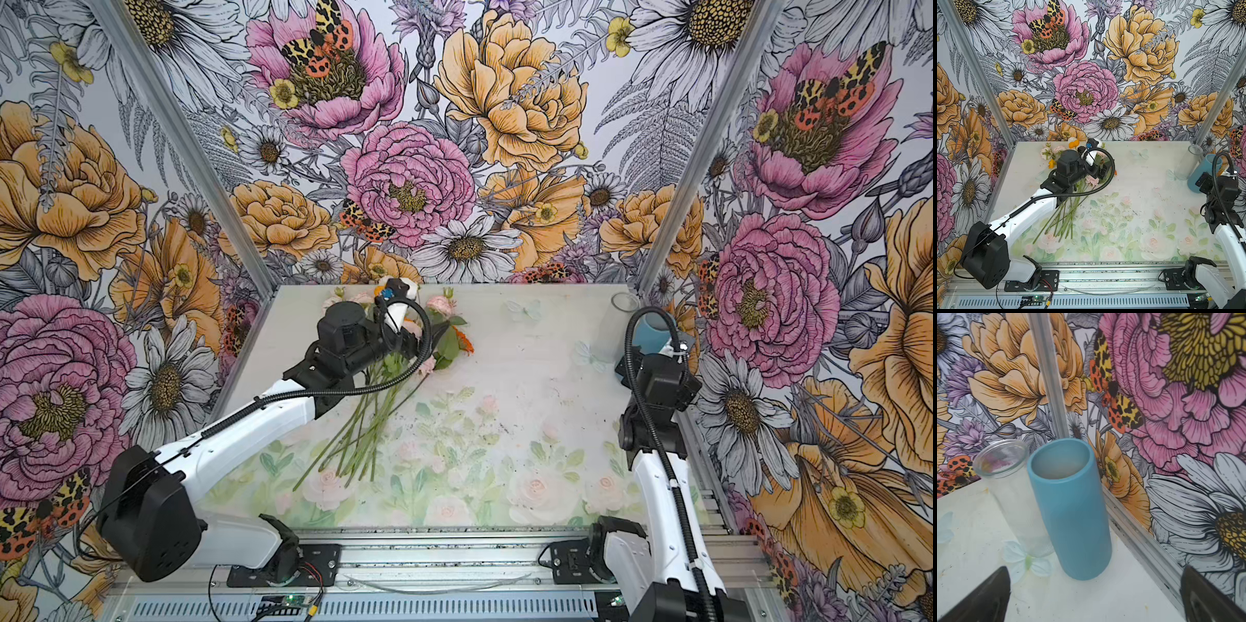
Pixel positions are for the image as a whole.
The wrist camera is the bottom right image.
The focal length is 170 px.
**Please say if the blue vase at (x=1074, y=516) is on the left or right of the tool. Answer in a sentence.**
Measured against the claw, the blue vase at (x=1074, y=516) lies left.

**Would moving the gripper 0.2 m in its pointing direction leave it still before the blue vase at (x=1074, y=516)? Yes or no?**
no

